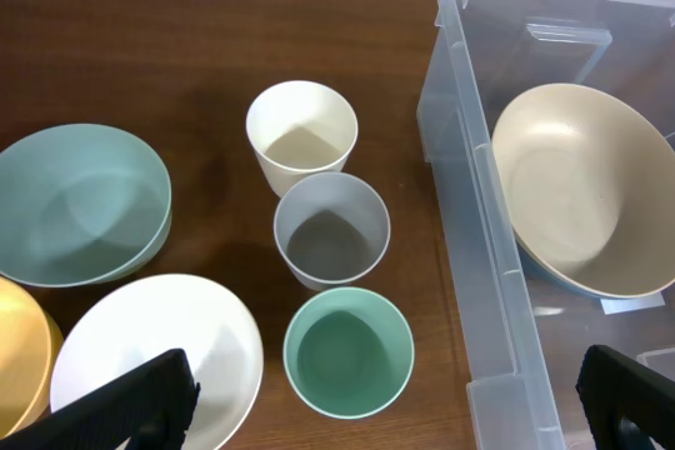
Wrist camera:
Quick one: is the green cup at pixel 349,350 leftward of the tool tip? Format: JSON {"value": true}
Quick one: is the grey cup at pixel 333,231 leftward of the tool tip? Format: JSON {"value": true}
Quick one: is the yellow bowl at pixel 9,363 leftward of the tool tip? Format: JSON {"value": true}
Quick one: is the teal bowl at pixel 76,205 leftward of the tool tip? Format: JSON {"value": true}
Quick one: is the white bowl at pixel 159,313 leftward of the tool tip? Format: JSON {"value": true}
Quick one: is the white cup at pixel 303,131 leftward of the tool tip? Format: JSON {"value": true}
